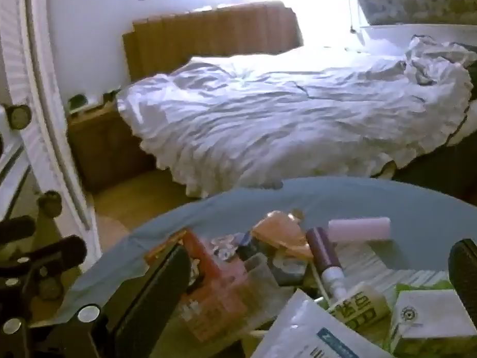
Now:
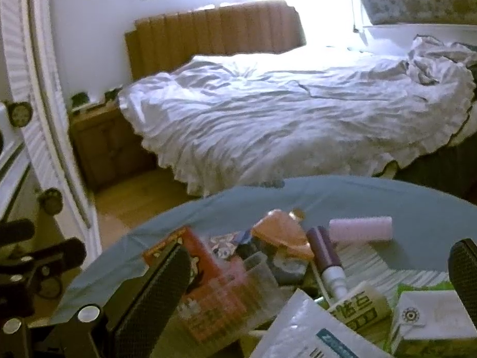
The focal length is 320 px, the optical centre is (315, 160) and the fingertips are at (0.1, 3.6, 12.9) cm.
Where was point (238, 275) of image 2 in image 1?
[239, 276]
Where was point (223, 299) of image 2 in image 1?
[224, 299]
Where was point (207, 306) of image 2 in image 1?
[208, 306]
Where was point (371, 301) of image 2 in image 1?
[369, 301]
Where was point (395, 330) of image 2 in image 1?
[394, 329]
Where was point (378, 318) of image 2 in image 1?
[377, 317]
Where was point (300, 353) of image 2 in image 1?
[301, 352]
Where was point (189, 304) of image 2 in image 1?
[190, 305]
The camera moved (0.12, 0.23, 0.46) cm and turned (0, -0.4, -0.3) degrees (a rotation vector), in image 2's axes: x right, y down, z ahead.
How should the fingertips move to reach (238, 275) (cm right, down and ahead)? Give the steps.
Match in image 1: (239, 276)
Lens distortion: small
Without the rotation = (239, 276) rotated by (0, 0.4, 0.3) degrees = (241, 275)
Shift in x = 241 − 238 = 3 px, too small to triangulate
Depth by eye ≈ 24.0 cm
Right of the camera ≈ -6.2 cm
Down from the camera ≈ 9.2 cm
From the fingertips = (right, down, depth) − fingertips = (-6.2, 9.2, 24.0) − (0.1, 3.6, 12.9) = (-6.3, 5.6, 11.1) cm
Between the fingers? no
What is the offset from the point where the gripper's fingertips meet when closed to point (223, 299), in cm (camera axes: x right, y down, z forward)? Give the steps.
Match in image 1: (224, 299)
Lens distortion: too large to triangulate
Depth by eye ≈ 22.9 cm
Right of the camera ≈ -7.3 cm
Down from the camera ≈ 11.0 cm
From the fingertips = (right, down, depth) − fingertips = (-7.3, 11.0, 22.9) − (0.1, 3.6, 12.9) = (-7.4, 7.4, 10.0) cm
Between the fingers? no
